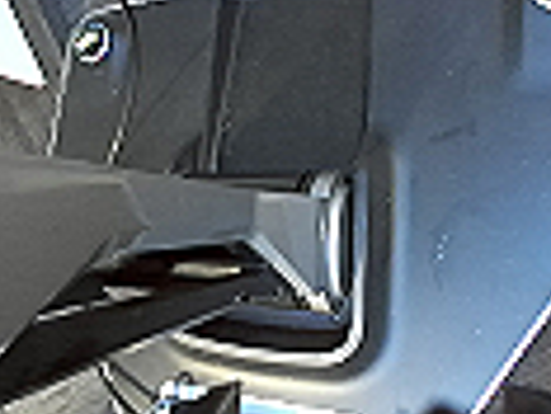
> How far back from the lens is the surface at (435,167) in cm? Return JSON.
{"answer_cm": 37.6}
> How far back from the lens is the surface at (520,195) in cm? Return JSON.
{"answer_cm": 34.4}
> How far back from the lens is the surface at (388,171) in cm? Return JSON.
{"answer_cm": 38.9}
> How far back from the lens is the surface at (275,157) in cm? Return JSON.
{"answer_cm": 47.3}
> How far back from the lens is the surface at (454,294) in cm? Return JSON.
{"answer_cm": 34.7}
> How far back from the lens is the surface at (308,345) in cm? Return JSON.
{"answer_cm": 39.0}
